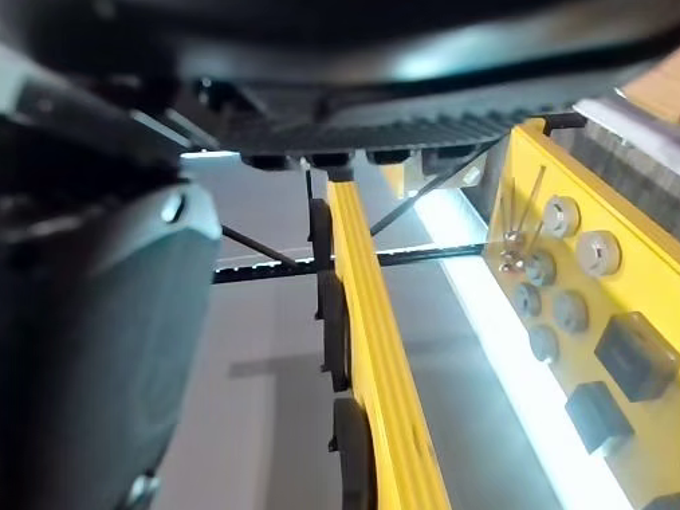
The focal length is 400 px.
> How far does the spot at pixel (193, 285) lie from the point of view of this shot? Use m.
~0.070 meters
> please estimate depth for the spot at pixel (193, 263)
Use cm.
~6.7 centimeters
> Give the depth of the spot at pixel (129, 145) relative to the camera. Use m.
~0.055 meters
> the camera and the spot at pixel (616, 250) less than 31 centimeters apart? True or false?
false
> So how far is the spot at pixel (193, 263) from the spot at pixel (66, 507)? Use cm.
~3.7 centimeters
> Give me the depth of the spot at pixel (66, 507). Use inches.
~2.0 inches
